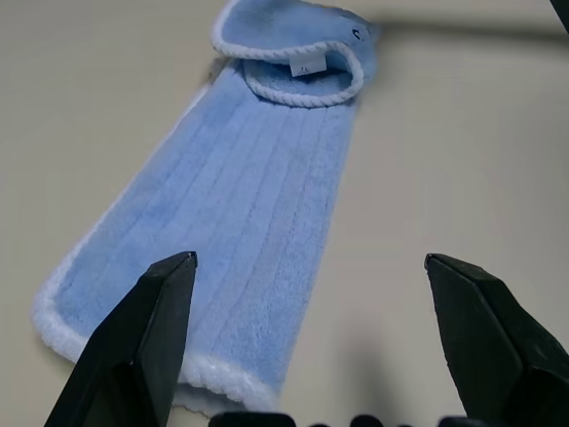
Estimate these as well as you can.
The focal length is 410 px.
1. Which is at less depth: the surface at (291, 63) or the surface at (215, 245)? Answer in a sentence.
Out of the surface at (291, 63) and the surface at (215, 245), closest to the camera is the surface at (215, 245).
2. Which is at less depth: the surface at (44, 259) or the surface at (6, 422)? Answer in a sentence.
Out of the surface at (44, 259) and the surface at (6, 422), closest to the camera is the surface at (6, 422).
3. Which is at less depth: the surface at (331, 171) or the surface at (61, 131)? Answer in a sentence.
Out of the surface at (331, 171) and the surface at (61, 131), closest to the camera is the surface at (331, 171).
